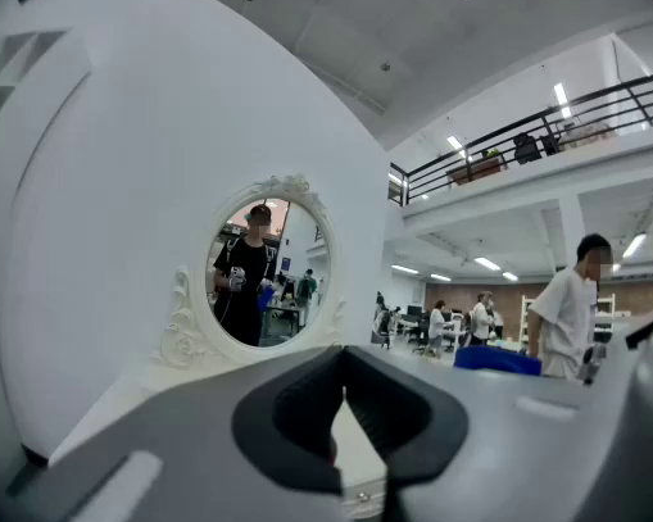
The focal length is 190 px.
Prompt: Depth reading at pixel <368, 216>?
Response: It's 0.921 m away.

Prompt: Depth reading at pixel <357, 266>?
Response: It's 0.858 m away.

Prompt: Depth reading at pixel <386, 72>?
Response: It's 2.674 m away.

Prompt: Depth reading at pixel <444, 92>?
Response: It's 2.369 m away.

